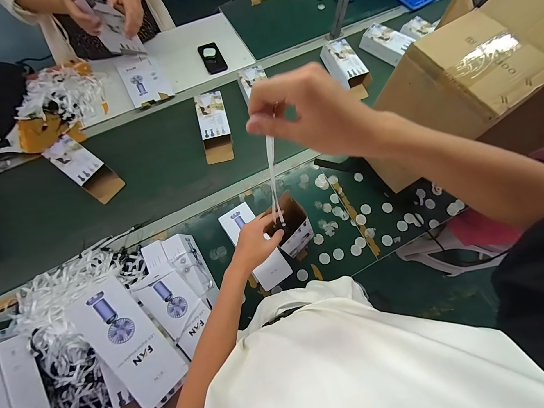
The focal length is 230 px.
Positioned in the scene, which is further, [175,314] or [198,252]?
[198,252]

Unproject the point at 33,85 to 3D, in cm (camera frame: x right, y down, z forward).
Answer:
(-83.6, -41.6, 81.3)

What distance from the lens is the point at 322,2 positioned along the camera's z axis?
1.03 m

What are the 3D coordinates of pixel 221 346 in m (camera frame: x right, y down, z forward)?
(-0.077, 0.219, 0.356)

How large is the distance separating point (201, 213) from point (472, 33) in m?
0.78

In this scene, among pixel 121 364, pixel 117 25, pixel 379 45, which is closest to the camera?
pixel 121 364

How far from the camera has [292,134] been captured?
0.22 meters

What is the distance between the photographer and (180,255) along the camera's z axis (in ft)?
2.04

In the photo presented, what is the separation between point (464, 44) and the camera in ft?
1.48

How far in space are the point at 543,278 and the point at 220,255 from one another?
2.145ft

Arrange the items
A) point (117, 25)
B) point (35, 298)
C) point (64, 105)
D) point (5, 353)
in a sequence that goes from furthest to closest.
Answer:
point (64, 105) > point (117, 25) > point (35, 298) > point (5, 353)

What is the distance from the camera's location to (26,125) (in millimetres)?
816

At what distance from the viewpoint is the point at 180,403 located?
31.8cm

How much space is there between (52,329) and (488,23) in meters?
1.16

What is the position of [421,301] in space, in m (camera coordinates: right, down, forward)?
(0.871, 0.567, 1.351)

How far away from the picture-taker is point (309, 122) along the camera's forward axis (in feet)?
0.69

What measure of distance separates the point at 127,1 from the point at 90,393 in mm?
1068

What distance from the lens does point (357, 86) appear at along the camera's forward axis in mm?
897

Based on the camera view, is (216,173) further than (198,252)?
Yes

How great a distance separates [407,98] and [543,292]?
0.44m

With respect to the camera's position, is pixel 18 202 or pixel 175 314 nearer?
pixel 175 314

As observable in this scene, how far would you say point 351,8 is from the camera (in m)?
1.05

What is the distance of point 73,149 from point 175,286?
0.58 meters
